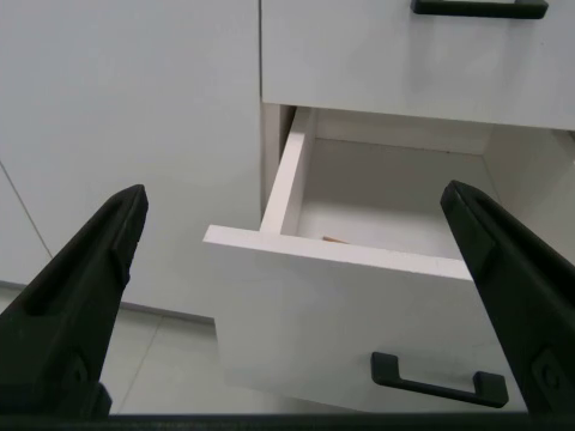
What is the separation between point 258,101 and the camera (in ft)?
1.373

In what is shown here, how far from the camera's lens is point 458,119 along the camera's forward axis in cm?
40.3

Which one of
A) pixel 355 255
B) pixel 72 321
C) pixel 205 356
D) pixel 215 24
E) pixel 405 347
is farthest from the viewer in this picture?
pixel 205 356

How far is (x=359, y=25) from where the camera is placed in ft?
1.184

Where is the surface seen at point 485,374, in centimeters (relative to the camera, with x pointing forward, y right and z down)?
(30.7, 15.3, 12.3)

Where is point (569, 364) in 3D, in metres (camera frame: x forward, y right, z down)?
(0.078, 0.055, 0.029)

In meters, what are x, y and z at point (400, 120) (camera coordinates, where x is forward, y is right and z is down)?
(0.641, 0.180, -0.152)

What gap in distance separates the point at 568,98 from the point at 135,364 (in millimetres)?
739

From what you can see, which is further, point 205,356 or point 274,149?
point 205,356

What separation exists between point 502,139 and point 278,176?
1.287 feet

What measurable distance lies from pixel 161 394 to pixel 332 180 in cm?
47.5

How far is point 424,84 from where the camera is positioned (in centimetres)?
38.6

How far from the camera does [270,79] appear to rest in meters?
0.403

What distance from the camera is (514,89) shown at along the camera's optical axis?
0.379 m

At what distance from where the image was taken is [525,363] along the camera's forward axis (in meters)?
0.092

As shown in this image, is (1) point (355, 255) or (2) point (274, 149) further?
(2) point (274, 149)

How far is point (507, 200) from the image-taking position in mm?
556

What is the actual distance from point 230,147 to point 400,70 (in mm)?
201

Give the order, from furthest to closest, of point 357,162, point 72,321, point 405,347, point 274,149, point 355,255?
point 357,162 → point 274,149 → point 405,347 → point 355,255 → point 72,321

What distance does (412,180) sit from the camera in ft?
1.984

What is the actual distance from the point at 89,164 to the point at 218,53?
243 mm

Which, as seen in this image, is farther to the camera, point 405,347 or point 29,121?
point 29,121

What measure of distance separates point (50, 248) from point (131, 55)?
0.388 metres
